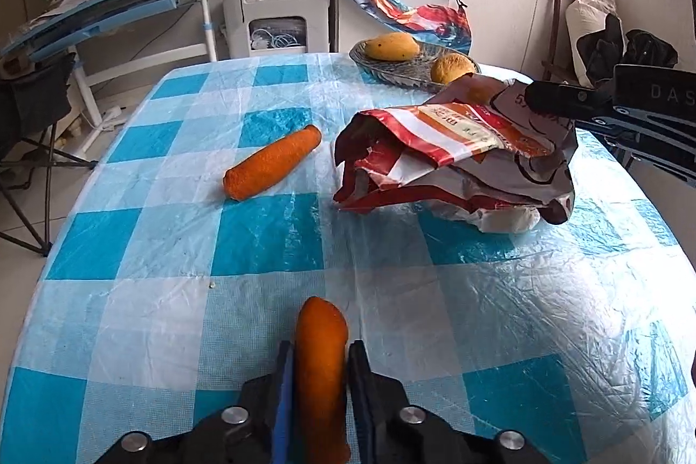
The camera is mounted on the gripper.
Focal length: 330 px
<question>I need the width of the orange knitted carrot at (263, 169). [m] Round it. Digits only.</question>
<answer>0.02</answer>
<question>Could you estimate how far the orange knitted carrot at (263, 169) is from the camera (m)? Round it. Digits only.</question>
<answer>0.18</answer>
